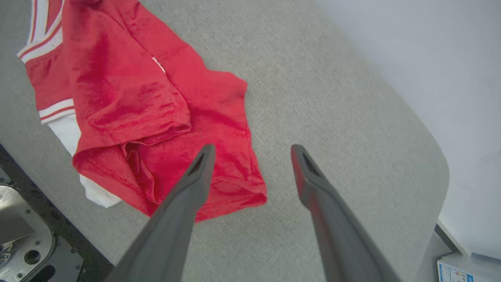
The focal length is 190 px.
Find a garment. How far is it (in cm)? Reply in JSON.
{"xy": [148, 109], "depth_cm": 20.2}
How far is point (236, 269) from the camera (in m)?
0.231
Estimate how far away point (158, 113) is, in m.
0.203
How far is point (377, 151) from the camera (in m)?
0.314
